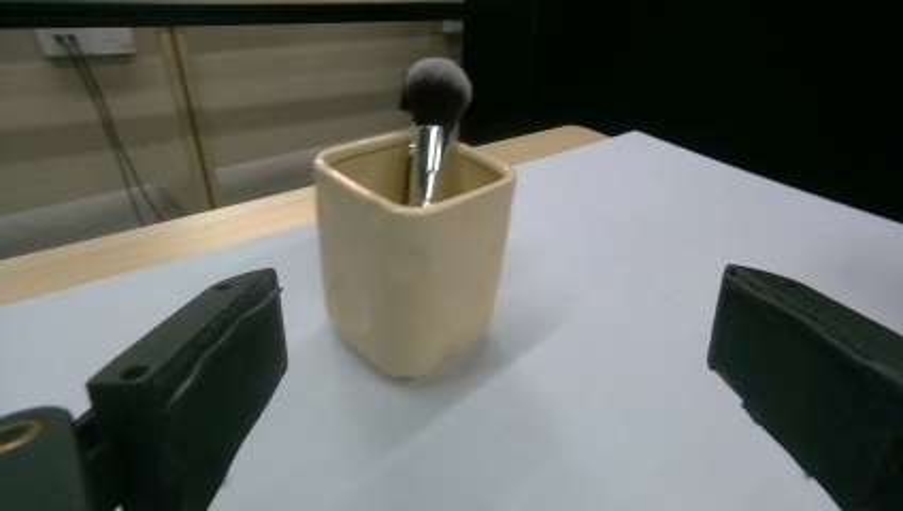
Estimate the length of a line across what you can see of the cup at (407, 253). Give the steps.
Physical span ≈ 9.4 cm
Endpoints: (322, 253), (503, 253)
Span in pixels = 503 − 322 = 181 px
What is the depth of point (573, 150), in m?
0.573
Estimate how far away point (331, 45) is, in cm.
142.4
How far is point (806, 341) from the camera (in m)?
0.071
